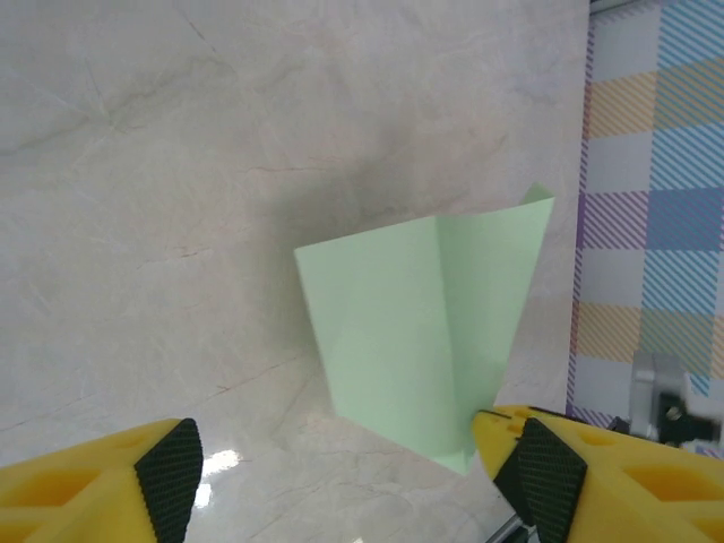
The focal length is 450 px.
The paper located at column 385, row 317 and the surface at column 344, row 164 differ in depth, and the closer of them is the paper located at column 385, row 317.
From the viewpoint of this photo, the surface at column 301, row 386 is 0.294 m away.
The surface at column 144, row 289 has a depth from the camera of 0.217 m.
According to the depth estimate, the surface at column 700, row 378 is 0.623 m from the camera.
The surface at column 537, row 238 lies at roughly 0.262 m from the camera.
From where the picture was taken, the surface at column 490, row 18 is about 0.438 m away.
